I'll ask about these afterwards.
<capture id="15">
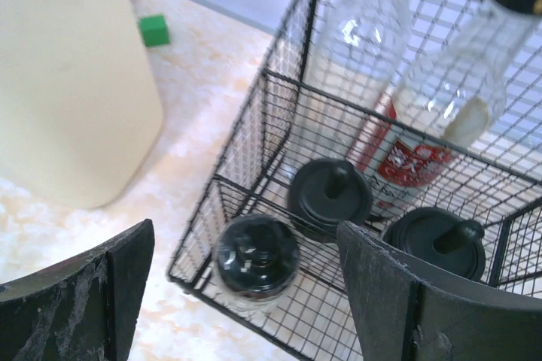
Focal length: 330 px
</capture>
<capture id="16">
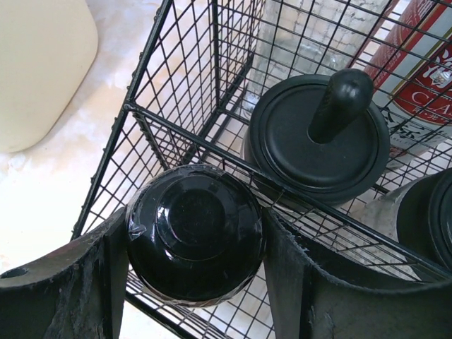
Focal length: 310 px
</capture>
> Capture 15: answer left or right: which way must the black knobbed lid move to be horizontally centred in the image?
left
